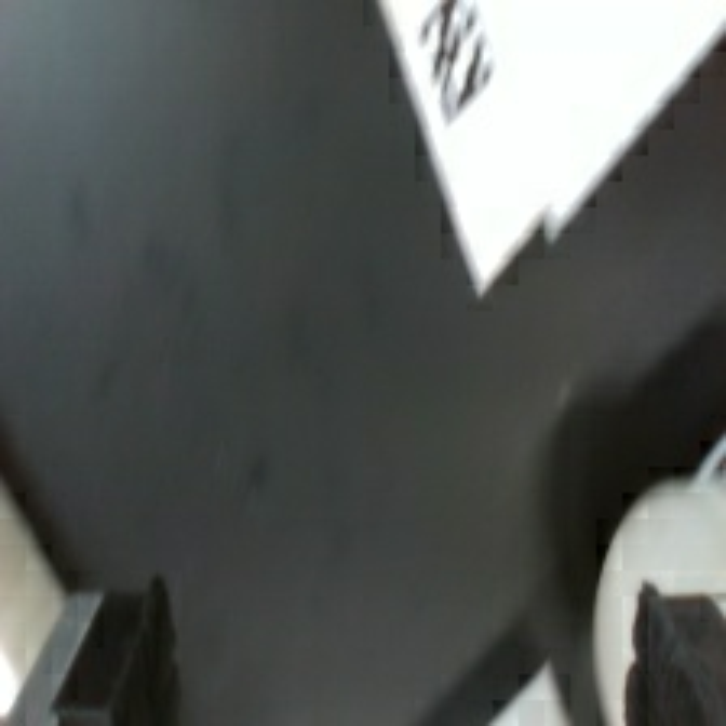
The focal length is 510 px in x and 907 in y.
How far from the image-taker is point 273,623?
212mm

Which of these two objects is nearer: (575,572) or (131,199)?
(131,199)

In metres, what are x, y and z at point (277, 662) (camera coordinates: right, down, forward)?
(-0.038, 0.072, 0.216)

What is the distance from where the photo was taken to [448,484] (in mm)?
203

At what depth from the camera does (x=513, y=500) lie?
0.671 feet

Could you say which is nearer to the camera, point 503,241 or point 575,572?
point 503,241

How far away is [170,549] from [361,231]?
0.10 m

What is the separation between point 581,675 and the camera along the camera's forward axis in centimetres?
21.9

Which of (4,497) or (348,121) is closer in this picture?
(348,121)

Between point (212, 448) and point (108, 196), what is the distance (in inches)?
2.49

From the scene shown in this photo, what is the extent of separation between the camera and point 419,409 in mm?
197

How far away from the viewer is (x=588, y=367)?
19.6 cm

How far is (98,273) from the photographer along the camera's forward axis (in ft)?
0.61

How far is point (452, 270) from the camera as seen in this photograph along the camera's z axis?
0.19 metres

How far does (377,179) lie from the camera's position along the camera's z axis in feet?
0.60

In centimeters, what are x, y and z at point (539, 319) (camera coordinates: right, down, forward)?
(6.4, -0.8, 19.2)

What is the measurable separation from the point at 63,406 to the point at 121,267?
40 millimetres

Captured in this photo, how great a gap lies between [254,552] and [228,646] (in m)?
0.03

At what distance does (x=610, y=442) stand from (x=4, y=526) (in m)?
0.24

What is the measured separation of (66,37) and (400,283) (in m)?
0.12

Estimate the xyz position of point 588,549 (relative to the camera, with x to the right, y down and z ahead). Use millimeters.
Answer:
(89, 44, 209)
